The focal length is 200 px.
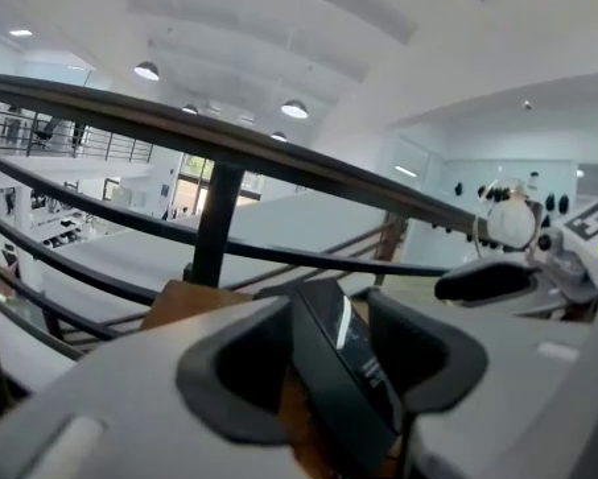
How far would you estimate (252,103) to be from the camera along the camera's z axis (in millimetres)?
5113

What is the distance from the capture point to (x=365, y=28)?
2069 millimetres

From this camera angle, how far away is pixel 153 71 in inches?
100.62

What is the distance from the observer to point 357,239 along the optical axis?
101.80 inches

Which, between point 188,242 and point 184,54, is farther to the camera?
point 184,54

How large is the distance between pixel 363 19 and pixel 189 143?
3.829m

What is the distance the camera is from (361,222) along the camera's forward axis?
2.550 m

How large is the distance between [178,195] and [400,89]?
6898 mm

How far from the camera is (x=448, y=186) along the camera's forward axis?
143.83 inches

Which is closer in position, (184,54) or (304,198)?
(304,198)

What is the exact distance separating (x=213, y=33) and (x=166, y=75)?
241.9cm

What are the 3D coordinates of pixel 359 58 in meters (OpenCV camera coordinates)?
(1.138, -3.548, 2.816)

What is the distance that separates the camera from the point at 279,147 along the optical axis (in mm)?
388

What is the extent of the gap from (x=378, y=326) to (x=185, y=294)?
0.329m

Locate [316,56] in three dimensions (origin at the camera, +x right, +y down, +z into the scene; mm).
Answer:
(259, -3748, 3032)

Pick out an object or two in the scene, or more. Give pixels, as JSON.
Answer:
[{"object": "handset", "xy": [341, 358]}]

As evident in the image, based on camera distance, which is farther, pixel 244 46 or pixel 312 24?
pixel 244 46

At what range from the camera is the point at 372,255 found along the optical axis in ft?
9.238
